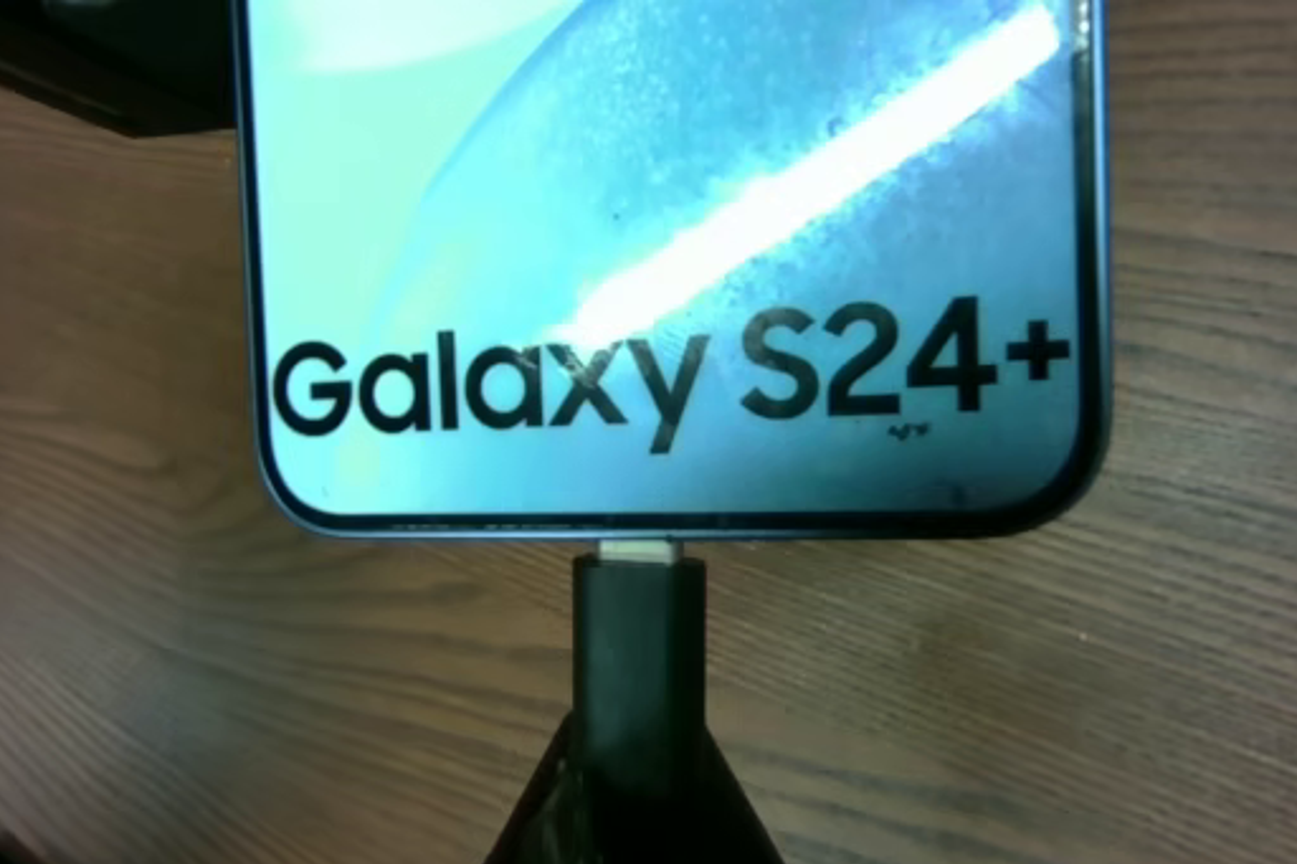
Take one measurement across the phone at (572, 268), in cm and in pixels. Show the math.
True size ≈ 7.2 cm
Endpoints: (249, 268), (1108, 268)
Apparent size = 1108 − 249 = 859 px
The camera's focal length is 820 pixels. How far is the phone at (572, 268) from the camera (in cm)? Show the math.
Depth = focal length × true size / apparent size = 820 × 7.2 / 859 = 6.9 cm
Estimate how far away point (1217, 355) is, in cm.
20.8
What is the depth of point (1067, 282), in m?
0.061
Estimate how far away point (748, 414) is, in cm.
6.6
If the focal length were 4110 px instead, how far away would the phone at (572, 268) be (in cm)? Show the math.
Depth = focal length × true size / apparent size = 4110 × 7.2 / 859 = 34.4 cm
